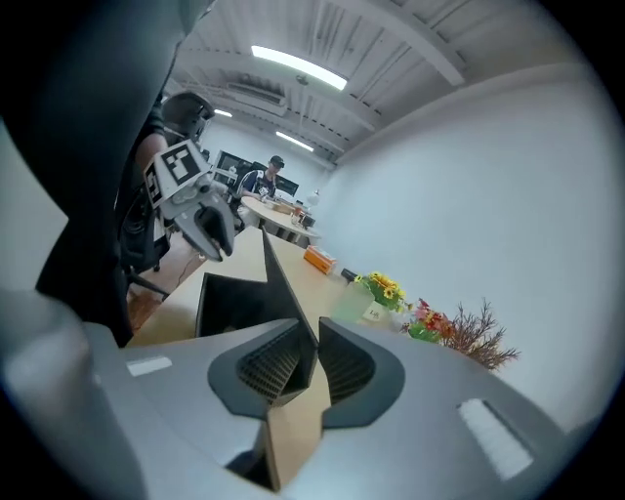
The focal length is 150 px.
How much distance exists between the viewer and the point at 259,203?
1524 millimetres

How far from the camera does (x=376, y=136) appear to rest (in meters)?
2.02

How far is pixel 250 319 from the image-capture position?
262 mm

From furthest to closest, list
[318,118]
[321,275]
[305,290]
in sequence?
[318,118], [321,275], [305,290]

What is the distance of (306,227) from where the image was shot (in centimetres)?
145.4

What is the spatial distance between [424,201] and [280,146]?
4.49 metres

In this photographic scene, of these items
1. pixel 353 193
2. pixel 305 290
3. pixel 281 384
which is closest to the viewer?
pixel 281 384

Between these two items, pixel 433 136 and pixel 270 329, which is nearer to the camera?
pixel 270 329

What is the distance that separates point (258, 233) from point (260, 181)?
1296 millimetres

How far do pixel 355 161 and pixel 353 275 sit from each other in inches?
106.86

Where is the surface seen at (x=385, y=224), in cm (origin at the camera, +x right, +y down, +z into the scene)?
(66.2, -22.4, 126.4)

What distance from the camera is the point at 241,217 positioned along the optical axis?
5.732 ft

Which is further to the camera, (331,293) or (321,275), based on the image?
(321,275)

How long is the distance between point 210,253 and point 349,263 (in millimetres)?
1461

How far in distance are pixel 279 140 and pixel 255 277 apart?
4901 millimetres

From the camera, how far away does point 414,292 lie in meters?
0.77

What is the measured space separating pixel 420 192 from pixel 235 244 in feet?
4.30

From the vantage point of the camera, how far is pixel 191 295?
26.0 centimetres

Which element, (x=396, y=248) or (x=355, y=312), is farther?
(x=396, y=248)

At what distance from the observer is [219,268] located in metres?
0.39

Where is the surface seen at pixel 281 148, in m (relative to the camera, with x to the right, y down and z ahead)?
(-0.961, -3.060, 3.975)

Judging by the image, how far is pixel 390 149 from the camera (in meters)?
1.60

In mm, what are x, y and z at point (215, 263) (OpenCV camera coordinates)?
(-297, 45, 400)
